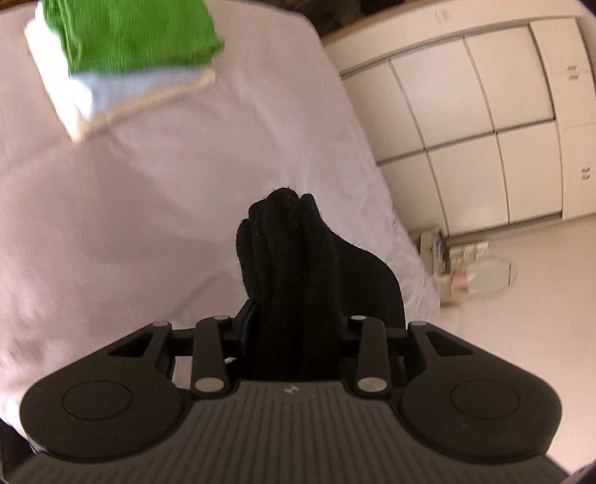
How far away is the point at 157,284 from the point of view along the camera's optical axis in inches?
13.82

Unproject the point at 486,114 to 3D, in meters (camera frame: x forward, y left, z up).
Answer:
(1.719, -1.623, 1.045)

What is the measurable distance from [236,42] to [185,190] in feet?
1.457

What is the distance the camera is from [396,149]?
226.1cm

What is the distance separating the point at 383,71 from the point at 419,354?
7.952 feet

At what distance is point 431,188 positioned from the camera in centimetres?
231.9

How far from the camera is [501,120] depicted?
167.7cm

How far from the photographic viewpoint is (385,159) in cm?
235.5

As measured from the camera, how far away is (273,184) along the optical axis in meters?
0.607

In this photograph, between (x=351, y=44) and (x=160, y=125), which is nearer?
(x=160, y=125)

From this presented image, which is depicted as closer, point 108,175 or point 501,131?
point 108,175

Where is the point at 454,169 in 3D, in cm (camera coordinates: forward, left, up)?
(212.4, -145.0, 61.6)

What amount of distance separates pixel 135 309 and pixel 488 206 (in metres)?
2.806

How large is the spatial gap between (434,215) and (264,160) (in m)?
2.356

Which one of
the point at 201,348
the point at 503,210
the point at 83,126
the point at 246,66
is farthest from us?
the point at 503,210

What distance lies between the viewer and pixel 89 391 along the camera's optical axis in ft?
0.151

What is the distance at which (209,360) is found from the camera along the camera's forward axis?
0.230 ft

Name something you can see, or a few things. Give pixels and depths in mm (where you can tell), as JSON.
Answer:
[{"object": "white bed", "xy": [148, 208], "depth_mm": 367}, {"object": "bunched black garment", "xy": [287, 253]}, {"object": "folded green cloth", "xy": [137, 33], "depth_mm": 238}]
